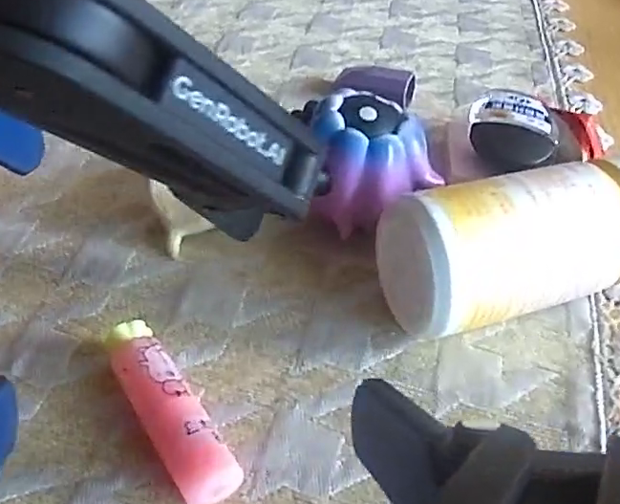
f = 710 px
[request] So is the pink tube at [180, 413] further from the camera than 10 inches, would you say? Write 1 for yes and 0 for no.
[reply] 0
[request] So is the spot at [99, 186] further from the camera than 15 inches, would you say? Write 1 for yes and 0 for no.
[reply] 0
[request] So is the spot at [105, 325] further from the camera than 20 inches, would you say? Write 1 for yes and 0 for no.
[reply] 0
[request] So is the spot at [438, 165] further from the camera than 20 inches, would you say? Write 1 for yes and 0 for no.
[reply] 0
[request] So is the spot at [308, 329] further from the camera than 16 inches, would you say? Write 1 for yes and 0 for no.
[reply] 0
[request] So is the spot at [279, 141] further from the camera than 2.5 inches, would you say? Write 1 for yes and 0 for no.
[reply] 1
